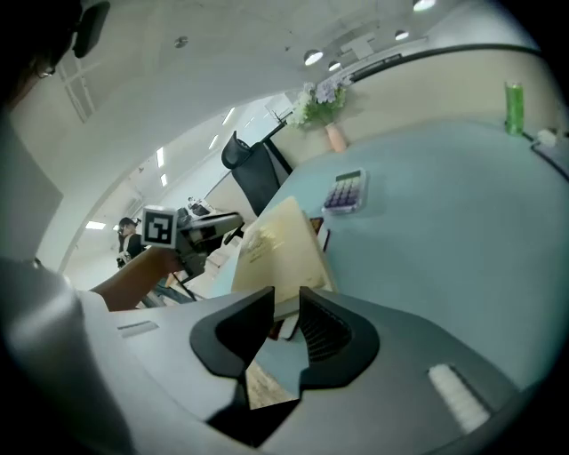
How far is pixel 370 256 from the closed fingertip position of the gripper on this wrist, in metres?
0.161

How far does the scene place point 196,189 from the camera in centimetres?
509.6

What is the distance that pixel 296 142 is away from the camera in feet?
2.237

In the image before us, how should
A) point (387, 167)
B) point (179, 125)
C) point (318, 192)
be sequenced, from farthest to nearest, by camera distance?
point (179, 125)
point (318, 192)
point (387, 167)

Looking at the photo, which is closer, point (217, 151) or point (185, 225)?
point (185, 225)

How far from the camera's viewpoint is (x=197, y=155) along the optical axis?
15.383 ft

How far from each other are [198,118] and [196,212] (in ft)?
9.902

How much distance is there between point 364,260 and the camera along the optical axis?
0.189 meters

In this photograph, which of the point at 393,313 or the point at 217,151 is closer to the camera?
the point at 393,313

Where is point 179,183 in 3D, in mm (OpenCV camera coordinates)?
(-4559, -1576, 4684)

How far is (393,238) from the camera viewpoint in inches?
7.08

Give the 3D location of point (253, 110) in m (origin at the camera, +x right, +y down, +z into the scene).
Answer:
(-1.221, -4.135, 4.112)

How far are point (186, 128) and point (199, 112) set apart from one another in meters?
0.414

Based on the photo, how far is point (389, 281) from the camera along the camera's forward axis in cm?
14.5

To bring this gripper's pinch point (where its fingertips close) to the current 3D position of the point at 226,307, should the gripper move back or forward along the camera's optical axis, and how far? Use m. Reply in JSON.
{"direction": "back", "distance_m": 0.042}

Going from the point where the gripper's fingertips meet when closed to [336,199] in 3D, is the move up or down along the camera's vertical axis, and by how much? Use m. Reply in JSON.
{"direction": "up", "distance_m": 0.102}

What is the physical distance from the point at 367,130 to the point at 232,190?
1321 millimetres

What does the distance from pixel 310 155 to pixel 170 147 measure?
16.104 ft

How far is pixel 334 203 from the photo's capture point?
291 mm

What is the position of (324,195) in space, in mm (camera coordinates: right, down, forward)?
(114, -74, 391)

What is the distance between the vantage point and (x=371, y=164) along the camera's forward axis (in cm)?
34.8

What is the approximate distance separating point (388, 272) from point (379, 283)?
0.069 ft

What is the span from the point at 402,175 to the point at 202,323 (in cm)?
40.3

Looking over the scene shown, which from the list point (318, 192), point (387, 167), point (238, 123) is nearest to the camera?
point (387, 167)

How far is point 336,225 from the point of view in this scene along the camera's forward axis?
277 mm

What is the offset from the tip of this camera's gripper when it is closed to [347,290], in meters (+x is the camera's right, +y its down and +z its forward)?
(0.097, 0.051, 0.069)

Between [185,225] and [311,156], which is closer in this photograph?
[185,225]
